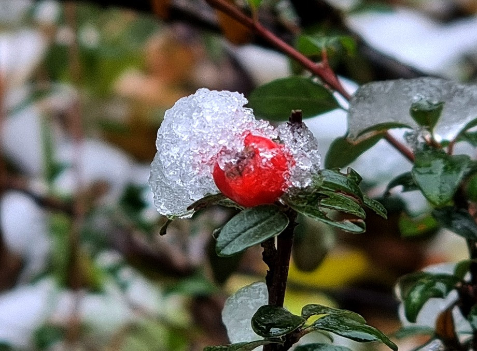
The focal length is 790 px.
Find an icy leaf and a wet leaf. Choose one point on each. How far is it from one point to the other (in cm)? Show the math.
Icy leaf: at (250, 229), depth ≈ 8.1 cm
Wet leaf: at (291, 99), depth ≈ 11.5 cm
Gap in the image plane ≈ 1.8 cm
Depth gap = 11.5 - 8.1 = 3.4 cm
Distance = sqrt(gap in the image plane^2 + depth gap^2) = sqrt(1.8^2 + 3.4^2) = 3.8 cm
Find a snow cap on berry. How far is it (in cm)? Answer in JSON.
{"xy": [212, 141], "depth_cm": 8.7}
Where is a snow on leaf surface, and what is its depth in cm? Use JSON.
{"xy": [243, 311], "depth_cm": 10.0}
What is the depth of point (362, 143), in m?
0.112
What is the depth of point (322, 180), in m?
0.084
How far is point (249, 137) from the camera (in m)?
0.085
